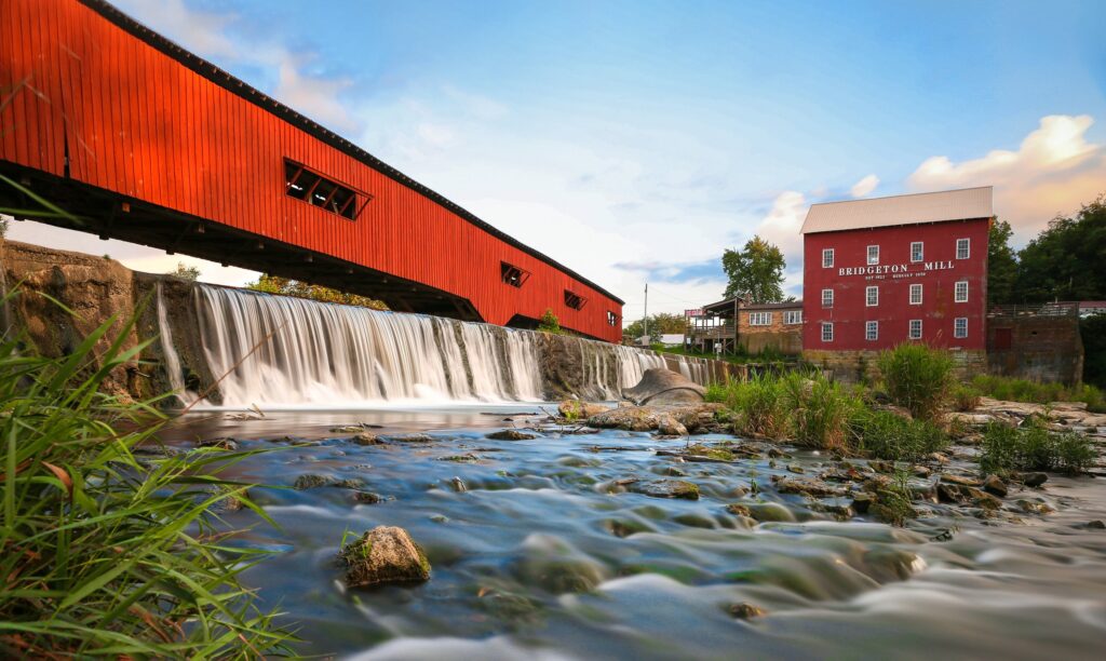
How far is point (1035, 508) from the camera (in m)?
4.184
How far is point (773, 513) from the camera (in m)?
3.775
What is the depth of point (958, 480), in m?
4.840
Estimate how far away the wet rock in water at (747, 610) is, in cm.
234.8
